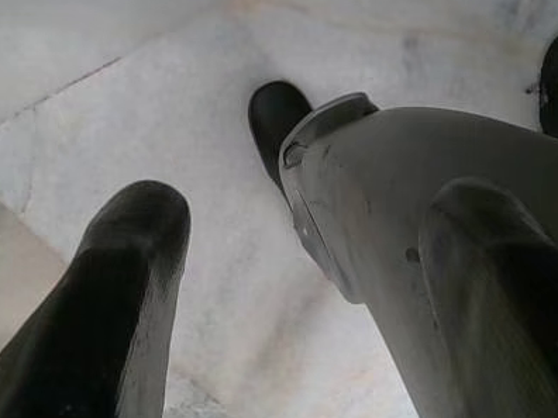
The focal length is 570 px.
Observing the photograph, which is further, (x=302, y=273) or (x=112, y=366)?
(x=302, y=273)

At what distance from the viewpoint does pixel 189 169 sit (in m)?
0.59

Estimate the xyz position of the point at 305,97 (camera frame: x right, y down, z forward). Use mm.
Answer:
(28, -115, 579)

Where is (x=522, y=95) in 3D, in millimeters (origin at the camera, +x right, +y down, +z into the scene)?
(258, -121, 598)

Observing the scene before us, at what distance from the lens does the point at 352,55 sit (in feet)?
1.90

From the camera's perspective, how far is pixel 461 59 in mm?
586

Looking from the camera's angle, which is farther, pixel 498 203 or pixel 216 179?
pixel 216 179

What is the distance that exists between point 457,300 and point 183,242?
0.150 ft

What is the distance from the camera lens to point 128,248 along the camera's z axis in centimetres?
7.3

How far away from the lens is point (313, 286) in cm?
62.2

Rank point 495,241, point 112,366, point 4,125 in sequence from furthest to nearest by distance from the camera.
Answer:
point 4,125 → point 495,241 → point 112,366

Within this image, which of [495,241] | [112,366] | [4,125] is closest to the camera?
[112,366]

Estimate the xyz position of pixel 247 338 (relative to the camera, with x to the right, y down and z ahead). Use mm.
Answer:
(-35, 144, 629)

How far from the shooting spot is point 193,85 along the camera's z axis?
0.57 metres

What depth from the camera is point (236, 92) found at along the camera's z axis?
0.58m

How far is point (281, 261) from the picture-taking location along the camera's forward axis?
2.019ft

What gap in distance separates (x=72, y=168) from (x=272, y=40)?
0.808 feet

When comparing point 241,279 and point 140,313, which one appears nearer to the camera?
point 140,313

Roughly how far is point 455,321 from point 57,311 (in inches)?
2.44

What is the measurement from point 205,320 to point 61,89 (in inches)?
11.36

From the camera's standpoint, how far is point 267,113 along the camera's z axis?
1.843 feet

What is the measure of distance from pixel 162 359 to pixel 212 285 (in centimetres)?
53.5

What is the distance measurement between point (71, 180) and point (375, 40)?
0.35 meters
